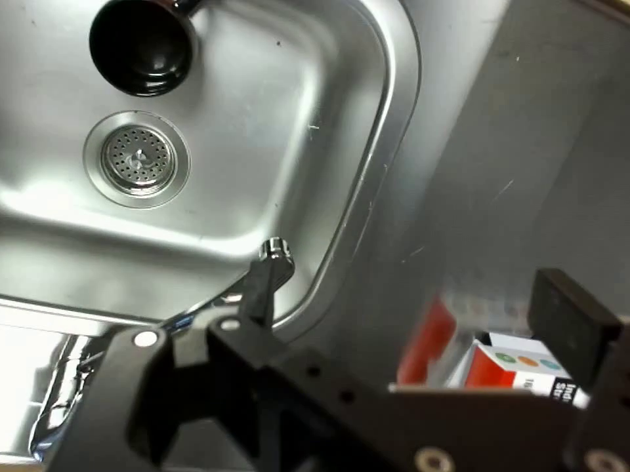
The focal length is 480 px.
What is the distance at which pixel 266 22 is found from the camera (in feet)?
1.74

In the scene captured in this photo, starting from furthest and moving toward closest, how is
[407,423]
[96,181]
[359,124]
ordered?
1. [96,181]
2. [359,124]
3. [407,423]

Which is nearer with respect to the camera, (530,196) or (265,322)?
(265,322)

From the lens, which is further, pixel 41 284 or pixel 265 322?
pixel 41 284

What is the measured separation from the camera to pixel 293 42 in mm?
545

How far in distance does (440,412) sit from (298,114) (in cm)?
52.6

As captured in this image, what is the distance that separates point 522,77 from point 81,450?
19.90 inches

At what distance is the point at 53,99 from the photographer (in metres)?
0.51

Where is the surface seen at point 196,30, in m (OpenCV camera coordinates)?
(-0.129, -0.224, 0.522)

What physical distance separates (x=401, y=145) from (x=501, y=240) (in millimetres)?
180

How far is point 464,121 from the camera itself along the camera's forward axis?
0.48 m

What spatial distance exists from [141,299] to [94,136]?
19.5 centimetres

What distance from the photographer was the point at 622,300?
2.091 ft

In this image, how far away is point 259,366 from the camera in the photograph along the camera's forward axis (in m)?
0.10

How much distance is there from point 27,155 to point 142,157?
0.401 feet

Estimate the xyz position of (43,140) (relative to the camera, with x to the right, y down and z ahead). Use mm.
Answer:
(-302, -106, 529)

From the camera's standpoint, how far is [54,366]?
521 mm

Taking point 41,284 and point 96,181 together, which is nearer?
point 41,284

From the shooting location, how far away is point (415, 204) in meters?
0.51

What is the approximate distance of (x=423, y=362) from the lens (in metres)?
0.62

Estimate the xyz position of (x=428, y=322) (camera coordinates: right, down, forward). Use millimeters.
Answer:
(138, 106, 591)

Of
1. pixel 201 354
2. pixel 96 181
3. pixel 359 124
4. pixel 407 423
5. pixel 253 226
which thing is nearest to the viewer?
pixel 407 423

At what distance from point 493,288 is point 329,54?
0.34 m
